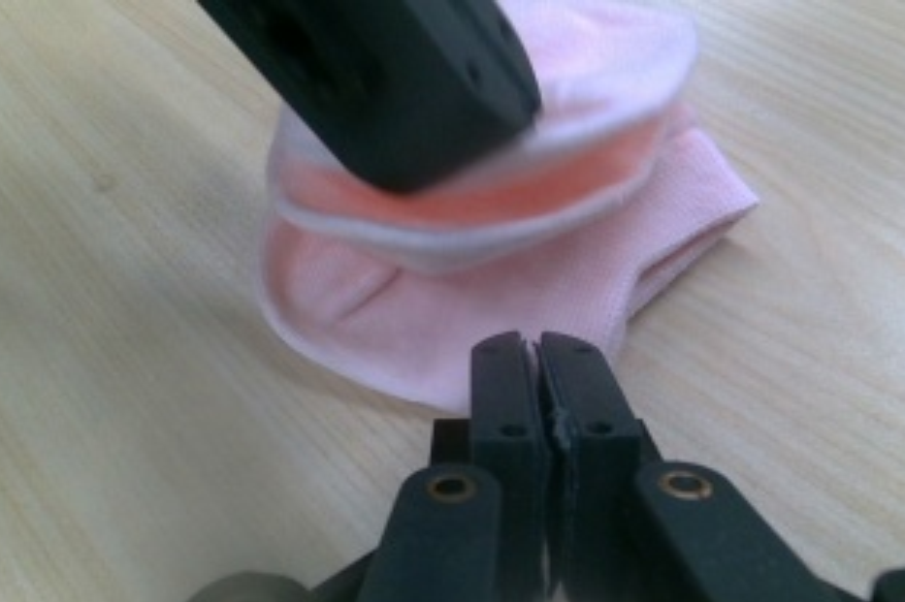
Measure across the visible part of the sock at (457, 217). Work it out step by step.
Real size ≈ 10.2 cm
Endpoints: (259, 293), (697, 127)
Size in the image = sqrt((697 - 259)^2 + (293 - 127)^2) = 468 px
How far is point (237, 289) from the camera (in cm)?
13.3
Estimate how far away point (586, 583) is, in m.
0.072
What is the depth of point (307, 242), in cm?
12.7
